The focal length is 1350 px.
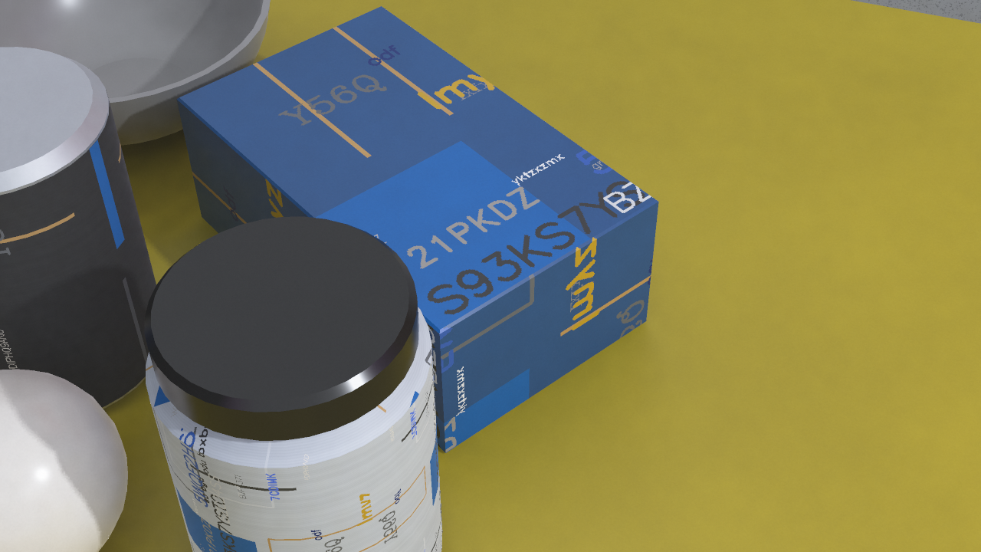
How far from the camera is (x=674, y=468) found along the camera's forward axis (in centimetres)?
44.9

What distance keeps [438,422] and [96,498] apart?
0.113 meters

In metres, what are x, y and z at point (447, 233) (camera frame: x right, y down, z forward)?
(-0.014, -0.014, 0.444)

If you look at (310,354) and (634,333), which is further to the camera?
(634,333)

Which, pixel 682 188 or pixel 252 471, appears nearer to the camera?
pixel 252 471

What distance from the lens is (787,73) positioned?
60.8 cm

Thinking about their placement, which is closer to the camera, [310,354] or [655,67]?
[310,354]

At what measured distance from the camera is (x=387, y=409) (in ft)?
1.130

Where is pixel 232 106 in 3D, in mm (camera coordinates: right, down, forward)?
(-95, -62, 495)

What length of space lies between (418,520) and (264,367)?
3.08 inches

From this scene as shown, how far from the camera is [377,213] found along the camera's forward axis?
0.451 meters

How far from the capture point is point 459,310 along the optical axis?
0.419 metres

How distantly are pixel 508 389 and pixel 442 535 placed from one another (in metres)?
0.056

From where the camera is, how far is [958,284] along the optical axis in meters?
0.510

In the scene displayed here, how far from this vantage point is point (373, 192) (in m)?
0.459

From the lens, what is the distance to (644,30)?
63.3 centimetres

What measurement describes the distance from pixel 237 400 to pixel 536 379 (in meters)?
0.161
